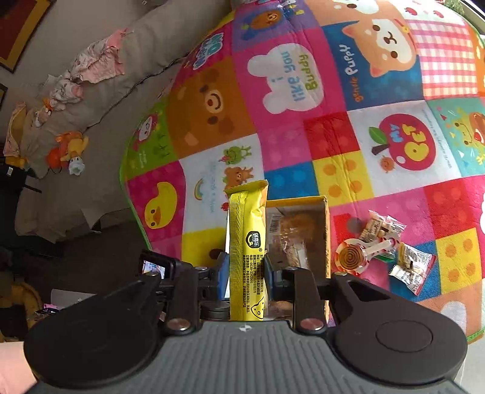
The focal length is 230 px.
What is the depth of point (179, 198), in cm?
53.4
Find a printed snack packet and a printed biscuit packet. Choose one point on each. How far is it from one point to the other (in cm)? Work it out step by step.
Printed snack packet: at (413, 267), depth: about 27.0 cm
Printed biscuit packet: at (251, 305), depth: about 12.4 cm
Difference in the image plane: about 26.1 cm
Depth difference = 27.0 - 12.4 = 14.6 cm
Total distance = sqrt(difference in the image plane^2 + depth difference^2) = sqrt(26.1^2 + 14.6^2) = 29.9 cm
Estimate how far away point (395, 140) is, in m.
0.353
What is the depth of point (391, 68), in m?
0.326
